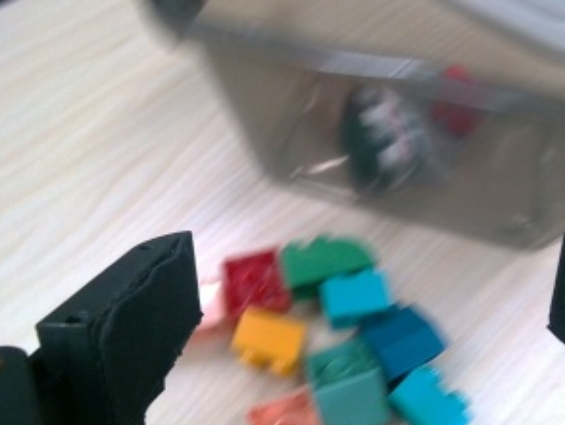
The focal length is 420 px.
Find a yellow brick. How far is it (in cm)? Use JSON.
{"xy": [268, 341], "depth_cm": 19.8}
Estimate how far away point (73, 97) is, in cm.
30.9
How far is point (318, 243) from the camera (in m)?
0.219
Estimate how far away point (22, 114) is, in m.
0.303
